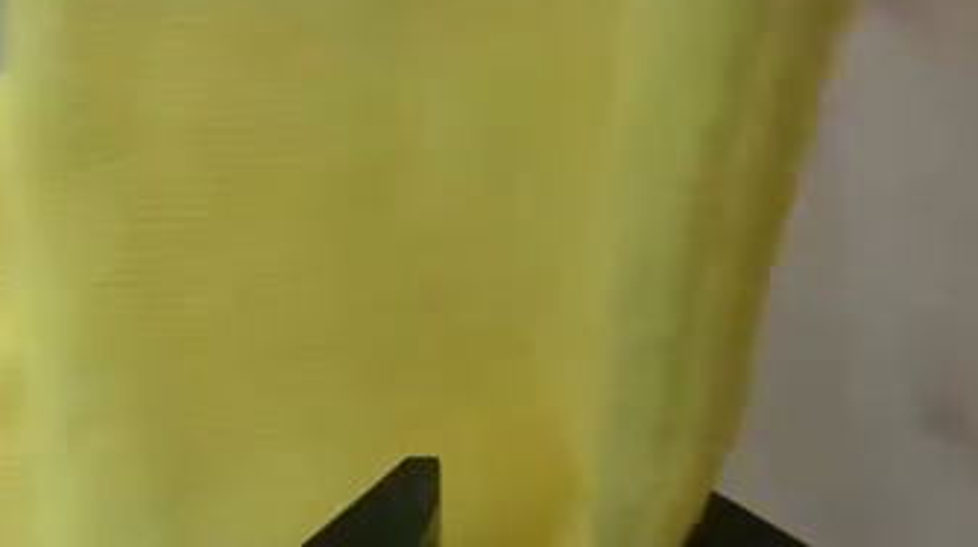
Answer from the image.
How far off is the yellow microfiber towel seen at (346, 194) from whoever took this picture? 18 cm
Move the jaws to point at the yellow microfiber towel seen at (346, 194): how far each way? 3 cm to the left, then 2 cm up
